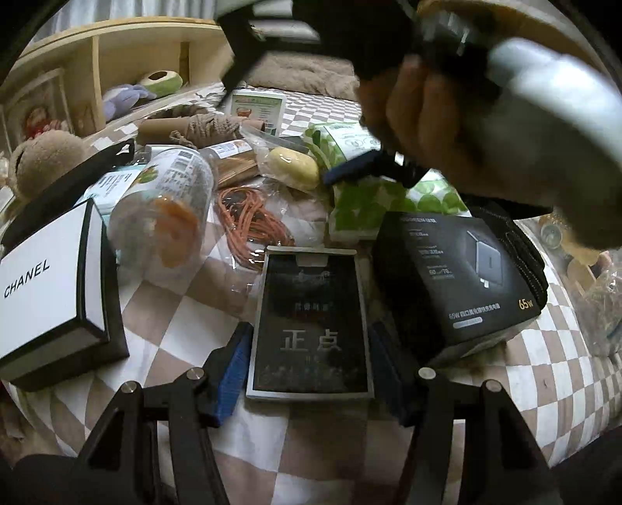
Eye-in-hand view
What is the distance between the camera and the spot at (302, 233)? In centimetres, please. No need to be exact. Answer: 19 centimetres
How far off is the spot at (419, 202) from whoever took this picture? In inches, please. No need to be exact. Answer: 7 inches
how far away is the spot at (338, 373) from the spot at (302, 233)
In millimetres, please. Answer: 114 millimetres
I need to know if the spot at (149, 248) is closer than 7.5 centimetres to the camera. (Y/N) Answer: N
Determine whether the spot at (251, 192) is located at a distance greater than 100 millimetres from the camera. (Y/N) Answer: Y
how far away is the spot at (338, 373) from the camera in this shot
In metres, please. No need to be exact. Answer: 0.10 metres
